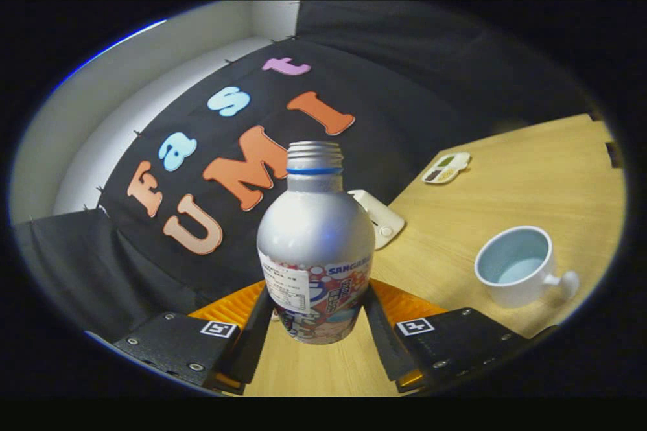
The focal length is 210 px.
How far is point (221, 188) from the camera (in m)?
0.816
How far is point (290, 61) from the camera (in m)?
0.723
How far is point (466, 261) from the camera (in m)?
0.236
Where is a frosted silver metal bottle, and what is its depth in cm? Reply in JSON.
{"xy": [315, 235], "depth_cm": 9.1}
